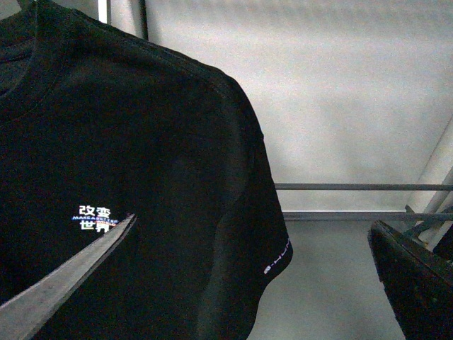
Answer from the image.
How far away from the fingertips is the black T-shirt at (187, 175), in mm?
about 146 mm

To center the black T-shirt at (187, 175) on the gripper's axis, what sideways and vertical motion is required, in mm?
left: 43 mm, then down: 54 mm

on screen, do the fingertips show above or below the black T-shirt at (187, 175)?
below

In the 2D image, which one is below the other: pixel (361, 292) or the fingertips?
pixel (361, 292)

